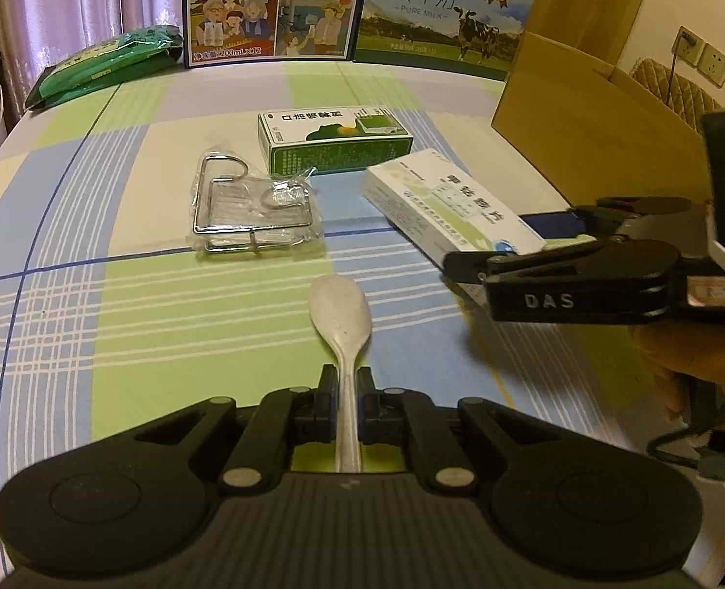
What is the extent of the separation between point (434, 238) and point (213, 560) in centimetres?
20.8

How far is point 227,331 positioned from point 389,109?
0.963 feet

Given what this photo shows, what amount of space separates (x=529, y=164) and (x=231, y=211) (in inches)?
11.98

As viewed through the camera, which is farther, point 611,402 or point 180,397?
point 611,402

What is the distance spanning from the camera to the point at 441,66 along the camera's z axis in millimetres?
462

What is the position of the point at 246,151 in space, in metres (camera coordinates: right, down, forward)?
(-0.095, -0.118, 0.273)

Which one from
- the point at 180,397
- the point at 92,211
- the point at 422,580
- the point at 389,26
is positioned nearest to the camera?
the point at 422,580

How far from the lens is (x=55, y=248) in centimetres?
18.5

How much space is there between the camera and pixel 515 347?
20.8 centimetres

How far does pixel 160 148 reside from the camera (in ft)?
0.853

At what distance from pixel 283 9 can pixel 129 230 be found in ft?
1.111

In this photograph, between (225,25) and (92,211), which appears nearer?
(92,211)

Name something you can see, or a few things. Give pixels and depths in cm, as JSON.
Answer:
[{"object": "white box", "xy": [443, 203], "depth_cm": 23.4}, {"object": "checked tablecloth", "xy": [157, 324], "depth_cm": 17.7}, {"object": "green medicine box", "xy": [334, 137], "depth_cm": 24.9}, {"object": "pale spoon", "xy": [339, 309], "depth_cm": 18.5}, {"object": "green packet", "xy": [104, 65], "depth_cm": 29.0}, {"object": "open cardboard box", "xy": [596, 120], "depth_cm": 25.0}]

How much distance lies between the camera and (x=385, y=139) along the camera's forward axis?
0.262 meters

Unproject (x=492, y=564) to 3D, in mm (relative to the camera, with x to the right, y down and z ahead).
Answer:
(19, 40, 40)

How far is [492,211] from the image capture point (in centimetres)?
24.0

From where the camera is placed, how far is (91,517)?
39 millimetres

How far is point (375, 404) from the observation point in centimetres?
10.8
